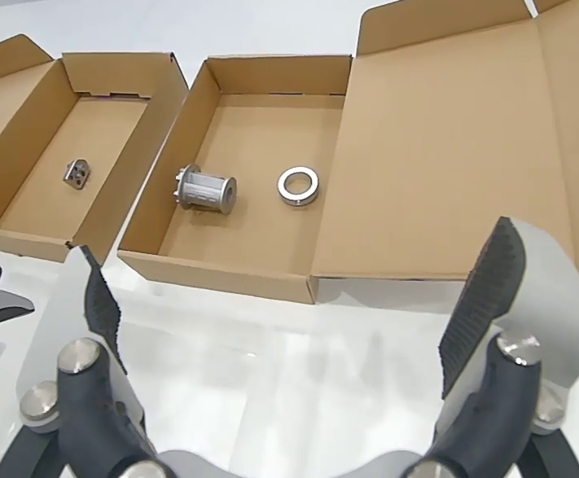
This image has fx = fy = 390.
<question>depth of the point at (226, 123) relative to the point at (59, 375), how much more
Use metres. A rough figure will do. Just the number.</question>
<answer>0.46</answer>
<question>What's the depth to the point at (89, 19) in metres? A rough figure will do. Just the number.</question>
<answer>1.41</answer>
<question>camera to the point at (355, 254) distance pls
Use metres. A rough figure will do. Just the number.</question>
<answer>0.34</answer>
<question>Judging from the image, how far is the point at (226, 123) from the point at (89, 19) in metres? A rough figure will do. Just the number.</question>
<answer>1.27</answer>
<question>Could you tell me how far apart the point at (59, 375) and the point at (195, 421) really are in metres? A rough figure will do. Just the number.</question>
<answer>0.34</answer>
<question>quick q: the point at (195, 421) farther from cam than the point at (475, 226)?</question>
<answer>Yes.</answer>
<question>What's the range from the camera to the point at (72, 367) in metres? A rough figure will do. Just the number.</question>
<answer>0.08</answer>
